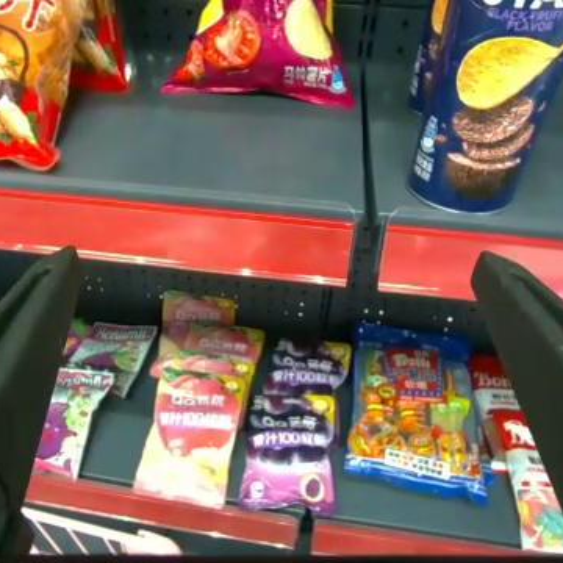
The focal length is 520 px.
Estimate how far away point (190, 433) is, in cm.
63.4
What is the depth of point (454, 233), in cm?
30.0
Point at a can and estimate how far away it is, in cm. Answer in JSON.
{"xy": [512, 36], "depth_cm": 24.9}
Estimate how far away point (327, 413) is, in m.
0.661
